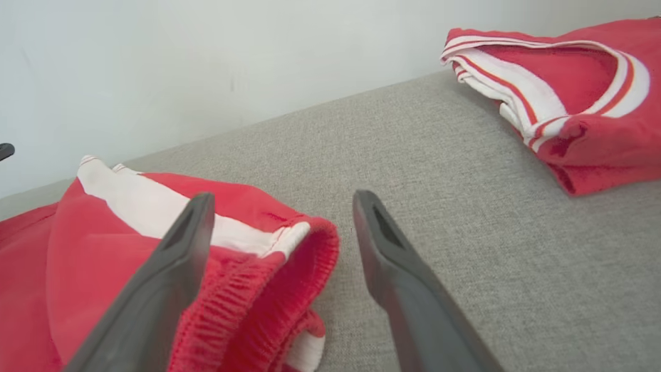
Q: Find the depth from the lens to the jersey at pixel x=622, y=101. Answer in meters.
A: roughly 0.179 m
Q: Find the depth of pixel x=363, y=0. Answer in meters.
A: roughly 0.439 m
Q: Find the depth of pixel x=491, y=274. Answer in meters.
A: roughly 0.161 m
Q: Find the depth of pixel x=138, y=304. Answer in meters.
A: roughly 0.068 m
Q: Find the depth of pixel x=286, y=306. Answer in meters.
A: roughly 0.136 m
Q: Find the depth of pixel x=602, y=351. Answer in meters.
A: roughly 0.130 m
